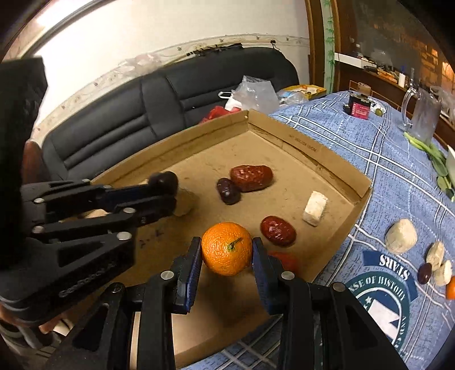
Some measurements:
Q: What's the z-distance of the cloth at x=349, y=136 from the camera?
A: Roughly 0.228 m.
Q: Any idea how wide the bright orange mandarin at x=226, y=244 is?
A: Roughly 0.032 m.
Q: If I'm looking through this camera, how far away is the bright orange mandarin at x=226, y=244?
A: Roughly 0.101 m.
